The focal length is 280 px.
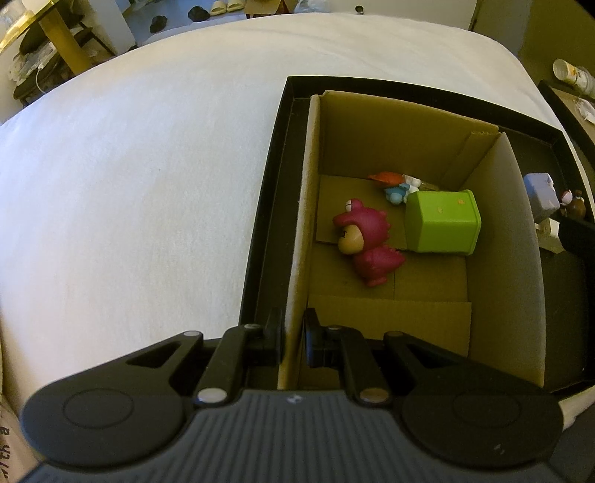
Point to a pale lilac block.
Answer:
[541,191]

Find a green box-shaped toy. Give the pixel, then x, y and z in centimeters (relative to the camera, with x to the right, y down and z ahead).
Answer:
(443, 223), at (10.0, -1.7, 16.7)

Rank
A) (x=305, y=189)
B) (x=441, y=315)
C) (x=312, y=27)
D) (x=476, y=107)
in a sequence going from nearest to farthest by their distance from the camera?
(x=305, y=189)
(x=441, y=315)
(x=476, y=107)
(x=312, y=27)

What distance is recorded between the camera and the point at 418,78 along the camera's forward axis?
29.1 cm

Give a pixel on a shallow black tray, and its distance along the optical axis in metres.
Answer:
(272, 178), 0.240 metres

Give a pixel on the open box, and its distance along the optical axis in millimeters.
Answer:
(409, 156), 196 millimeters

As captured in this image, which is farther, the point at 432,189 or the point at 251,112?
the point at 251,112

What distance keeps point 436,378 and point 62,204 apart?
0.427m

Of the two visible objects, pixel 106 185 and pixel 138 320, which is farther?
pixel 106 185

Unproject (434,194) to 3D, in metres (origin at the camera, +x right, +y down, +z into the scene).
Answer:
(0.098, -0.038, 0.175)

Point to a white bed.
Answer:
(130, 167)

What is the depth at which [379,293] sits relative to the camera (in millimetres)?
200

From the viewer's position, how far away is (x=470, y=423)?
4.2 centimetres

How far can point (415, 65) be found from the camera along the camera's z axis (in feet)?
0.989

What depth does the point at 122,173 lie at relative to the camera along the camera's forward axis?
0.913 feet

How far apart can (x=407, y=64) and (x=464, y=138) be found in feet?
0.740

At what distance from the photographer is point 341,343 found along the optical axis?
0.292ft

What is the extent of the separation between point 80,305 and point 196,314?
0.150 metres

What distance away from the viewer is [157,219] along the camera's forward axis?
251 millimetres

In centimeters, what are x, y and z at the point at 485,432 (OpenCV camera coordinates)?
(4.0, 3.9, 3.8)

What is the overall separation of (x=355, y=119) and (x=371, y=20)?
0.368m

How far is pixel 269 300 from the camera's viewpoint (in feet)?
0.696
